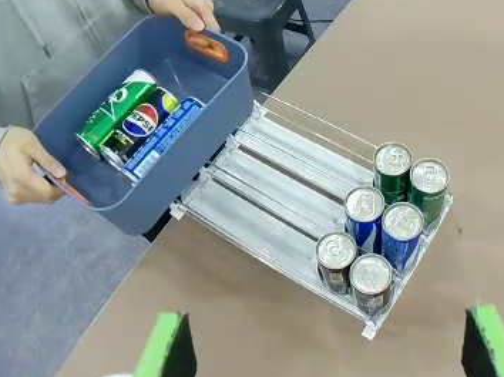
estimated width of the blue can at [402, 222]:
48mm.
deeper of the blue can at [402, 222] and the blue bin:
The blue bin.
